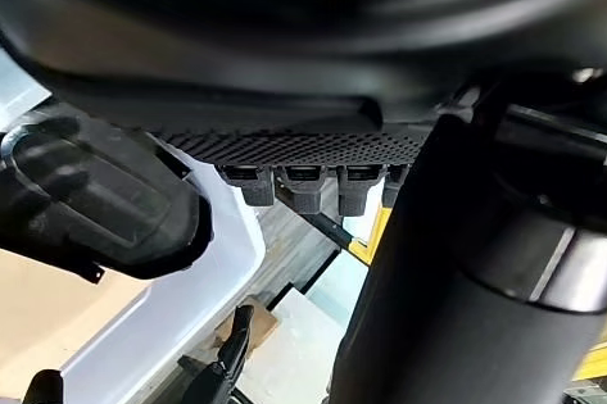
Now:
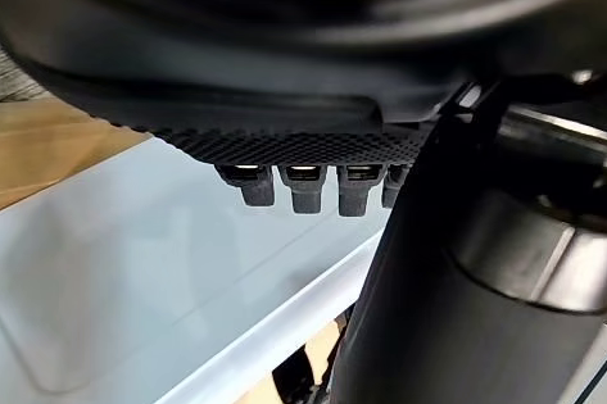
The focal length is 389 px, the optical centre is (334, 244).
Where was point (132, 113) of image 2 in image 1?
on the gripper
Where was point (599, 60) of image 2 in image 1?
on the gripper
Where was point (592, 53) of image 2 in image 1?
on the gripper
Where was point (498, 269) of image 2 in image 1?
on the gripper
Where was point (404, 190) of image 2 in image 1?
on the gripper
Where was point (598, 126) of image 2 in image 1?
on the gripper
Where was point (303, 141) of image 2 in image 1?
on the gripper
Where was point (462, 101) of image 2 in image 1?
on the gripper
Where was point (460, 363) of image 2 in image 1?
on the gripper
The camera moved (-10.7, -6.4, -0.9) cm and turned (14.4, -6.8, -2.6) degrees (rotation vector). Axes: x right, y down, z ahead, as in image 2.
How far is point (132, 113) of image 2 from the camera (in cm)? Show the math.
In image 1: it moves with the camera, so can't triangulate
Estimated depth ≈ 5.9 cm
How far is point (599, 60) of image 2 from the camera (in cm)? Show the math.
In image 1: it moves with the camera, so can't triangulate
Estimated depth ≈ 4.8 cm
